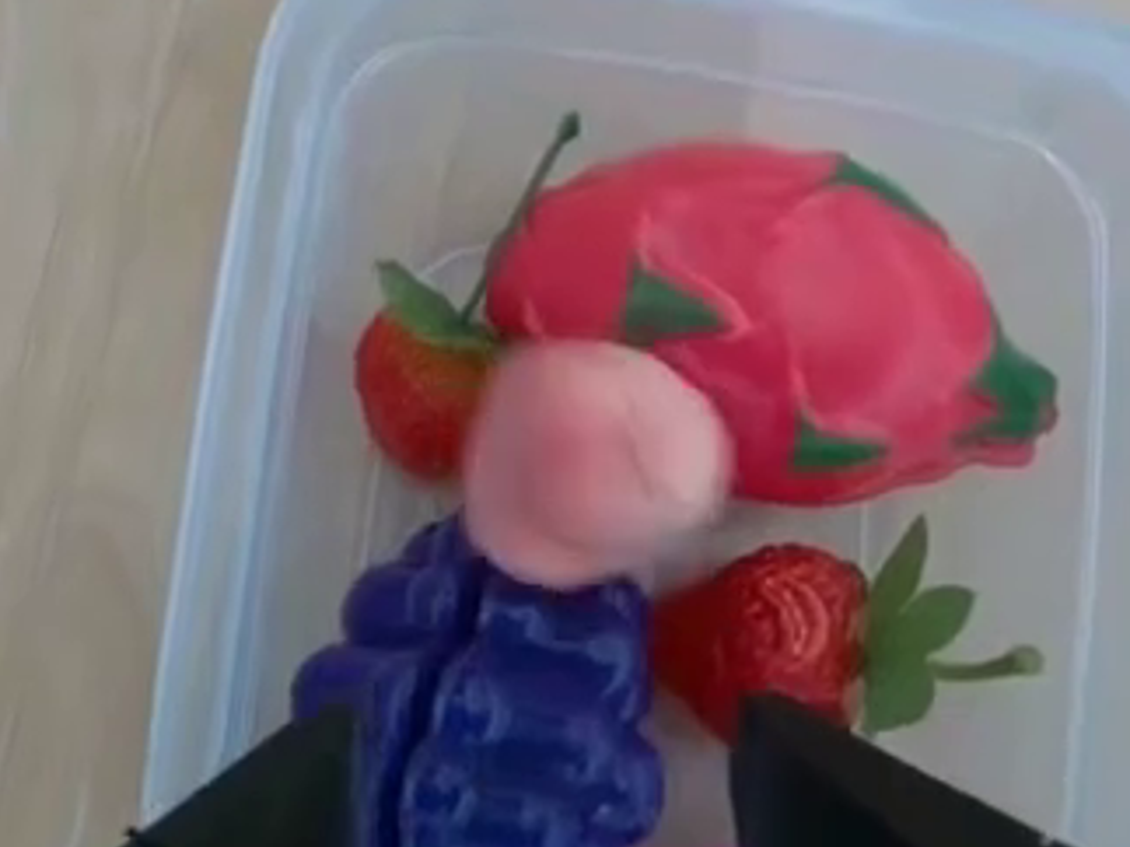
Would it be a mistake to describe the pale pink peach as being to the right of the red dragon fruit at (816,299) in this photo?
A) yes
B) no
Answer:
A
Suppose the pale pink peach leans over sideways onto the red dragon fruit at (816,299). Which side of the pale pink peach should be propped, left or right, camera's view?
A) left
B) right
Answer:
B
